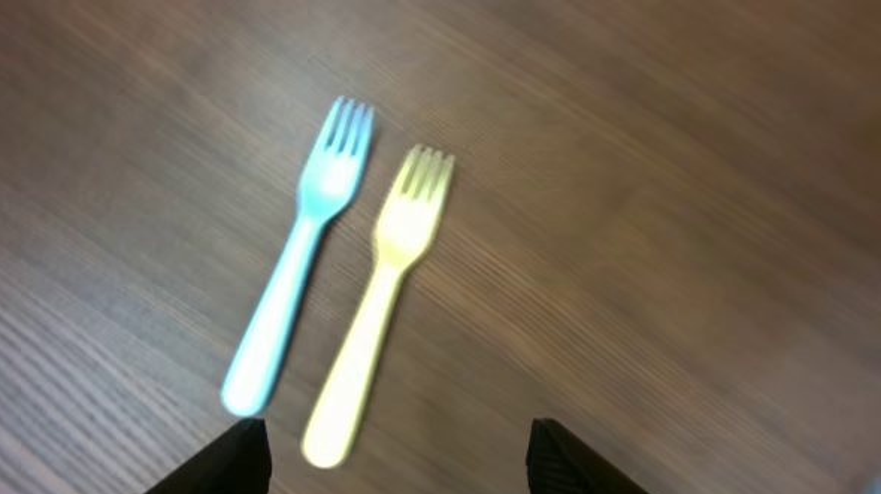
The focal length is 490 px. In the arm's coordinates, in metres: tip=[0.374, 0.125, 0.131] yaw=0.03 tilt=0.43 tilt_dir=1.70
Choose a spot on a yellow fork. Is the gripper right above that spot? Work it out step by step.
Yellow fork: at (380, 299)
Where the gripper would land: (416, 329)
Gap right in the image ≈ -0.018 m
Gap up in the image ≈ 0.016 m
Image right, in the arm's axes = (cos(yaw), sin(yaw)) = (cos(0.03), sin(0.03)) = (1.000, 0.030)
Image up, in the arm's axes = (-sin(yaw), cos(yaw)) = (-0.030, 1.000)
Move = gap right × image right + gap up × image up = -0.018 × (1.000, 0.030) + 0.016 × (-0.030, 1.000) = (-0.018, 0.015) m
New position = tip + move = (0.374, 0.125) + (-0.018, 0.015) = (0.356, 0.140) m
Length of the move = √((-0.018)² + 0.015²) = 0.023 m
Lined up (within 0.02 m)? 0.023 ≥ 0.02, so no
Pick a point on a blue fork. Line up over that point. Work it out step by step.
Blue fork: at (296, 261)
Where the gripper would land: (416, 329)
Gap right in the image ≈ -0.058 m
Gap up in the image ≈ 0.033 m
Image right, in the arm's axes = (cos(yaw), sin(yaw)) = (cos(0.03), sin(0.03)) = (1.000, 0.030)
Image up, in the arm's axes = (-sin(yaw), cos(yaw)) = (-0.030, 1.000)
Move = gap right × image right + gap up × image up = -0.058 × (1.000, 0.030) + 0.033 × (-0.030, 1.000) = (-0.059, 0.031) m
New position = tip + move = (0.374, 0.125) + (-0.059, 0.031) = (0.315, 0.156) m
Length of the move = √((-0.059)² + 0.031²) = 0.067 m
Lined up already (within 0.02 m)? 0.067 ≥ 0.02, so no
